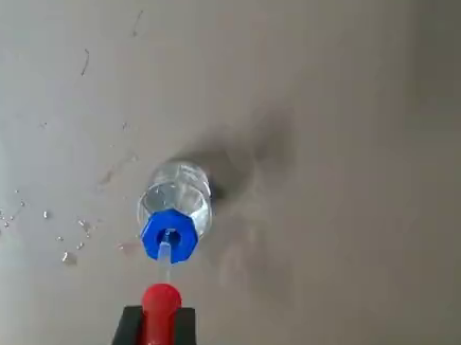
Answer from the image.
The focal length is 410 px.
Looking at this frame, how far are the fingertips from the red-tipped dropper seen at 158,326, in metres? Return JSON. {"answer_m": 0.016}
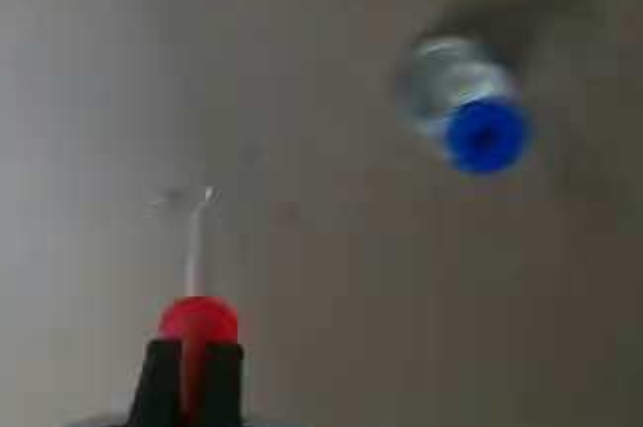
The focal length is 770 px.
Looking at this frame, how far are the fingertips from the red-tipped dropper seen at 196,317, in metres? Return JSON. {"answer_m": 0.013}
